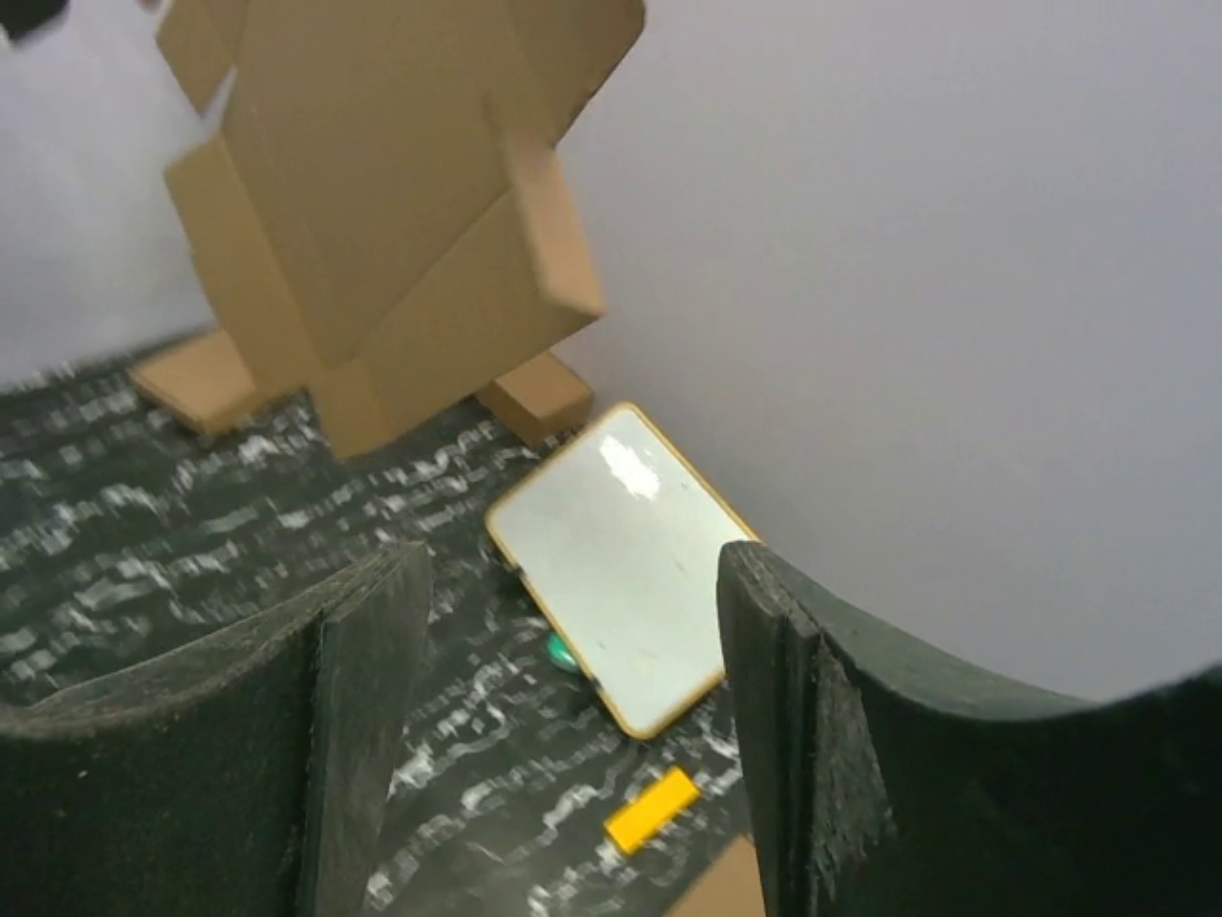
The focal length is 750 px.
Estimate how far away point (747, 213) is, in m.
0.69
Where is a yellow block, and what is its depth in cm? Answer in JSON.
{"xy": [673, 793], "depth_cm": 67.1}
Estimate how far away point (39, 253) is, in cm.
87.6
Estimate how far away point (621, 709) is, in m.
0.70
